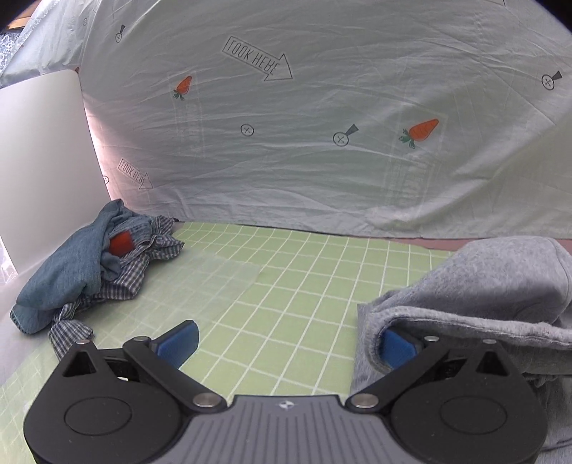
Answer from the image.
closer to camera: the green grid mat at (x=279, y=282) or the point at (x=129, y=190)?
green grid mat at (x=279, y=282)
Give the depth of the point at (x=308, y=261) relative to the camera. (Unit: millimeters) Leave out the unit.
448
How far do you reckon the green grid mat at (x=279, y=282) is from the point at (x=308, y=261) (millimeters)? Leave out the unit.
71
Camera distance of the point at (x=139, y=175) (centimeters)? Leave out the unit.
67.5
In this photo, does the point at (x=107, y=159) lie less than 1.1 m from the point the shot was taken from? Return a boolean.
True
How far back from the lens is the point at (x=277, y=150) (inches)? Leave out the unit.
19.6
